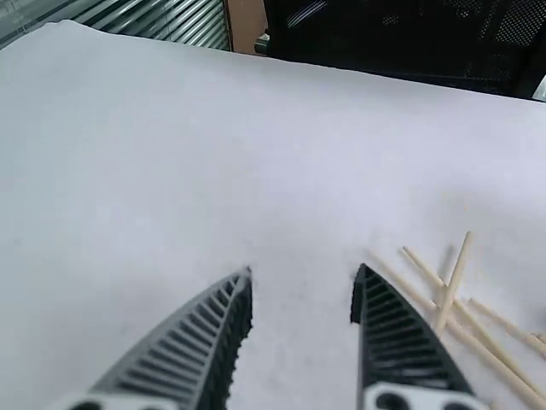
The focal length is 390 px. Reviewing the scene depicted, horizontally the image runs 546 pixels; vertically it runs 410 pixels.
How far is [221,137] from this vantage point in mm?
312

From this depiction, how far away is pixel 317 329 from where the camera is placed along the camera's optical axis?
221 millimetres

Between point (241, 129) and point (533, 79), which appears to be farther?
point (533, 79)

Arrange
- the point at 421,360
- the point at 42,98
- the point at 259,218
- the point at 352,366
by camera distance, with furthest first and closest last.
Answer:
1. the point at 42,98
2. the point at 259,218
3. the point at 352,366
4. the point at 421,360

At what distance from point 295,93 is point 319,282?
18.3 cm

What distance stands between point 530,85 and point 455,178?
1.122 ft

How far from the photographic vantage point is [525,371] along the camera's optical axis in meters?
0.210

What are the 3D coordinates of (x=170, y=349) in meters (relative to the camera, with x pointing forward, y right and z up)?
(0.092, -0.022, -0.035)

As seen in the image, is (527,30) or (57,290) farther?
(527,30)

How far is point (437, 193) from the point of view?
0.282 metres

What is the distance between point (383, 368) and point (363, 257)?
152mm

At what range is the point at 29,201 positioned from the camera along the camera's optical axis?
269 mm

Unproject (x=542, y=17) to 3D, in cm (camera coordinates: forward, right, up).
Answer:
(46.8, 33.9, 22.2)

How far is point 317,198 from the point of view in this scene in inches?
10.87

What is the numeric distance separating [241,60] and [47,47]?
21.0 centimetres

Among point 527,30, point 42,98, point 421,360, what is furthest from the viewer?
point 527,30

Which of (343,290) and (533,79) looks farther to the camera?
(533,79)

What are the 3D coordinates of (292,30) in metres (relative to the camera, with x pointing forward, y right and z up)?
(0.589, 0.043, 0.256)

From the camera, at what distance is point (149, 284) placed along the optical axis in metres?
0.235

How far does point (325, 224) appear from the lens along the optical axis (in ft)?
0.862

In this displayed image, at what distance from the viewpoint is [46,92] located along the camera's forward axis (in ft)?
1.151

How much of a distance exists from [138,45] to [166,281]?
10.84 inches

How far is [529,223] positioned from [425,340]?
0.213 metres
